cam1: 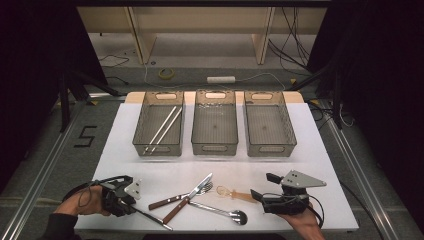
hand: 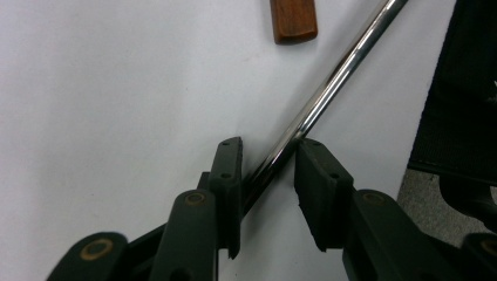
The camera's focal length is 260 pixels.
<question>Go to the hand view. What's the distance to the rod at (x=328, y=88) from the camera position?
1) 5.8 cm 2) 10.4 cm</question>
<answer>2</answer>
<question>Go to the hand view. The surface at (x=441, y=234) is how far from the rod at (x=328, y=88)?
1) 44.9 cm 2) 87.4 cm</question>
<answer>2</answer>
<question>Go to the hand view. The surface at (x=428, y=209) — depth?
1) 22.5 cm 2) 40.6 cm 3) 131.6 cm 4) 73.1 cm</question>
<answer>4</answer>
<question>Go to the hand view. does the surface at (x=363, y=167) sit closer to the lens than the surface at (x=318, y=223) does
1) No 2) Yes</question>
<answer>1</answer>
